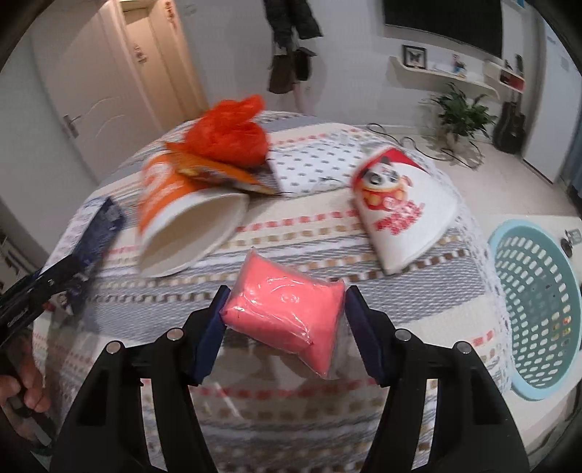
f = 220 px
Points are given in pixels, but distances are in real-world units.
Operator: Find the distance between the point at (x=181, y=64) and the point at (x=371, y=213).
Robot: ~135.4 inches
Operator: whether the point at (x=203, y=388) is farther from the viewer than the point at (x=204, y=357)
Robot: yes
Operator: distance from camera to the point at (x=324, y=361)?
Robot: ~3.3 inches
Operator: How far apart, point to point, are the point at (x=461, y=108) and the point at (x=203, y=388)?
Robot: ~70.8 inches
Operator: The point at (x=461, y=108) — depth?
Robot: ~39.5 inches
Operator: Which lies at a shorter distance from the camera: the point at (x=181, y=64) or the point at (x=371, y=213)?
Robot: the point at (x=371, y=213)
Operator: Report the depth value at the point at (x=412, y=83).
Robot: ~47.0 inches
